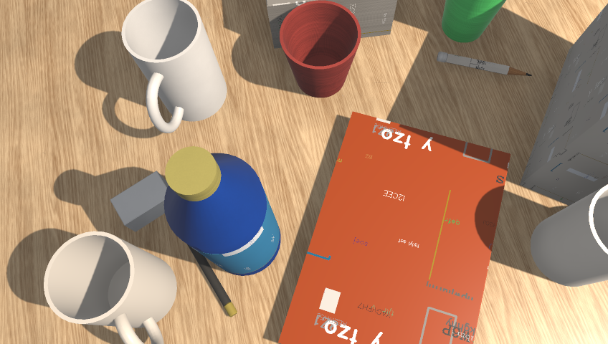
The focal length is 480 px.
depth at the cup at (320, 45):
51 cm
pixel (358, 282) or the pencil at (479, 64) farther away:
the pencil at (479, 64)
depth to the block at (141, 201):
45 cm
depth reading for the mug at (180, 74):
42 cm
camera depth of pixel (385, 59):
52 cm
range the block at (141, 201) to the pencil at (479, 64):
37 cm
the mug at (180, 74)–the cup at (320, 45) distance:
16 cm
